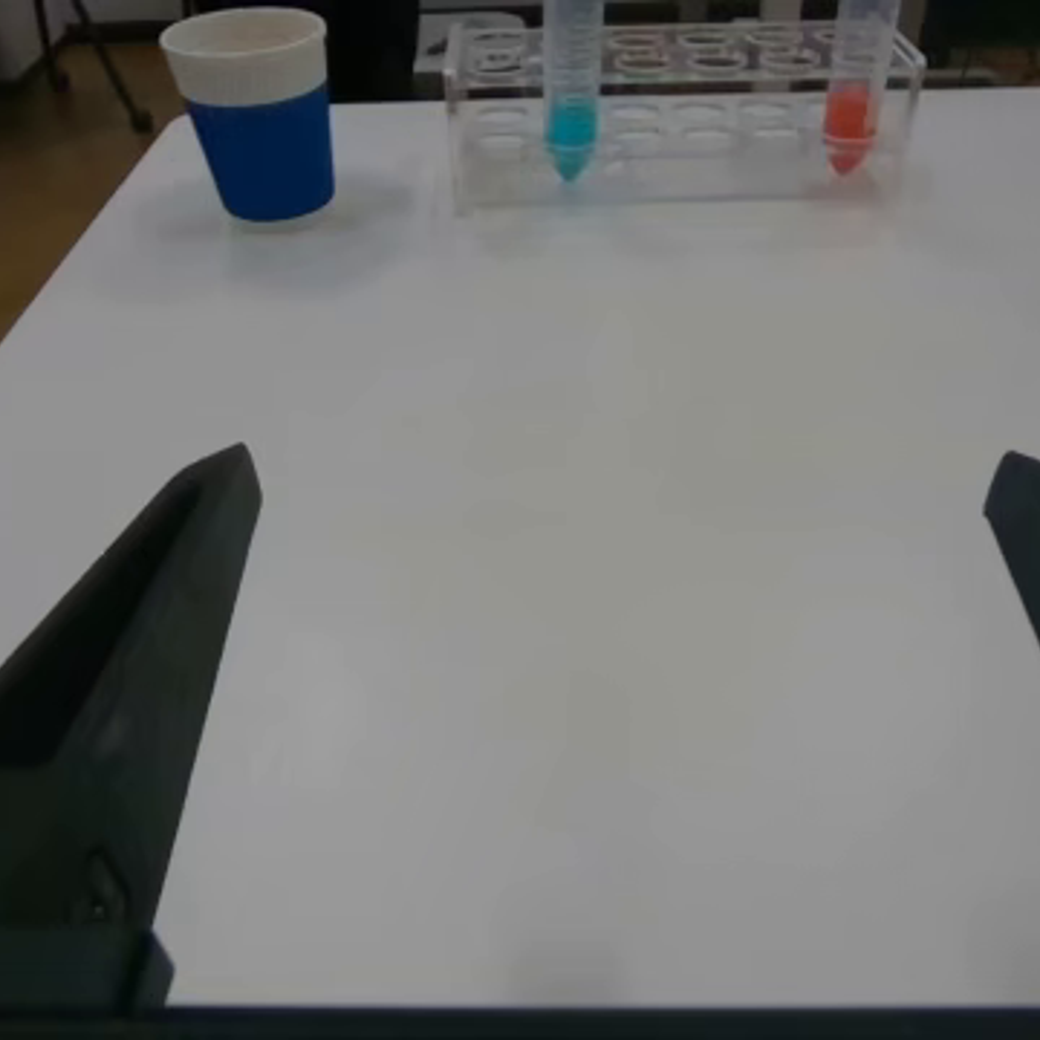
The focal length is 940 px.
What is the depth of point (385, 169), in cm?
54.0
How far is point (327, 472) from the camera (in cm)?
34.8
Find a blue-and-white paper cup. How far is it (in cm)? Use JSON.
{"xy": [249, 62], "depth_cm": 41.7}
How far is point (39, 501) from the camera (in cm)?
33.9
